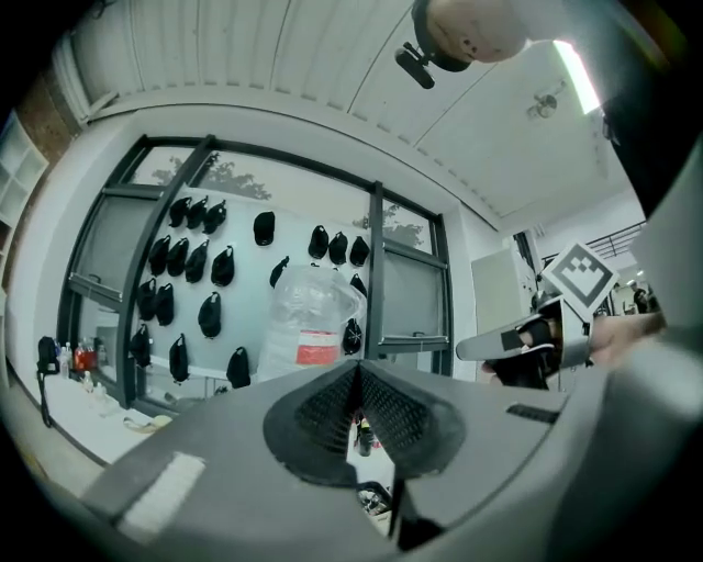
| camera-to-spot at pixel (374, 262) distance (meters) | 1.277 |
| which farther the spot at pixel (388, 166) vs the spot at pixel (235, 303) | spot at pixel (388, 166) |
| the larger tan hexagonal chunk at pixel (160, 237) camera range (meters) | no larger tan hexagonal chunk in this image |
| camera range to the bottle at pixel (311, 318) (meters) | 0.467 |
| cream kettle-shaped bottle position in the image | not in this picture |
